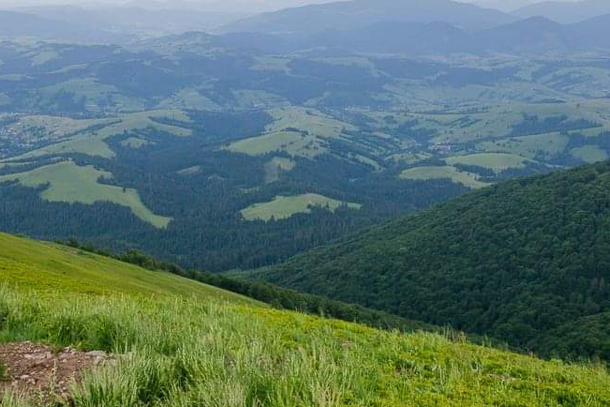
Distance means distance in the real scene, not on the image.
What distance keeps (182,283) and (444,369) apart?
61.9 m

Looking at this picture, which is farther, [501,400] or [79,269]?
[79,269]

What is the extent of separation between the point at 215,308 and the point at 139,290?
31.1m

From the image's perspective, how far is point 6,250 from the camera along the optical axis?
2293 inches

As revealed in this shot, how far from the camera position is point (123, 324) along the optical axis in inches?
494

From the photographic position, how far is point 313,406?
802 cm

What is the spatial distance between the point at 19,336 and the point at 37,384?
303 cm

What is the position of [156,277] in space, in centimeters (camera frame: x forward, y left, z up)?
(6929, 1837, -929)

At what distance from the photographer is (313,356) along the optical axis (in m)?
10.9

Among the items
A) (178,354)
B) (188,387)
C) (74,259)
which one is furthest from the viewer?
(74,259)

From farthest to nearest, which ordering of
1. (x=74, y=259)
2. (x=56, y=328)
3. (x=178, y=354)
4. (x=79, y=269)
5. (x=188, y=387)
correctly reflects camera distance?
(x=74, y=259), (x=79, y=269), (x=56, y=328), (x=178, y=354), (x=188, y=387)

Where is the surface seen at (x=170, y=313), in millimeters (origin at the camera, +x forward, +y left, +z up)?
(15334, 3709, -3057)

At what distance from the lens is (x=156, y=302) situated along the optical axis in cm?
1932

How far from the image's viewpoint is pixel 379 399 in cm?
917

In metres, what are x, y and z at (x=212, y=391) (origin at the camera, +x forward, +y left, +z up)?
(7.91, 1.32, -2.68)

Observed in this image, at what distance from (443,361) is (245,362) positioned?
17.1ft

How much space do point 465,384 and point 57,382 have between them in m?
7.49

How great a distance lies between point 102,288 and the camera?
3839cm

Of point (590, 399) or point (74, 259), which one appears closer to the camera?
point (590, 399)

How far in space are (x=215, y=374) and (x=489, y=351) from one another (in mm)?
9776

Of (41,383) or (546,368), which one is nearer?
(41,383)

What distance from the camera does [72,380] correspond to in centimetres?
890

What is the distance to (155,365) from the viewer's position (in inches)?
372
